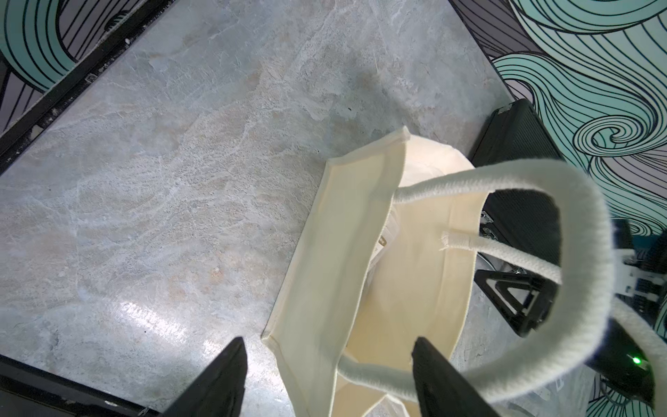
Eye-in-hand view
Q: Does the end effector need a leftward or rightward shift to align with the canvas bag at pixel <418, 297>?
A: right
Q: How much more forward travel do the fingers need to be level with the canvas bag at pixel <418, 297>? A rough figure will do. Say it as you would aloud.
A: one hundred twenty-six millimetres
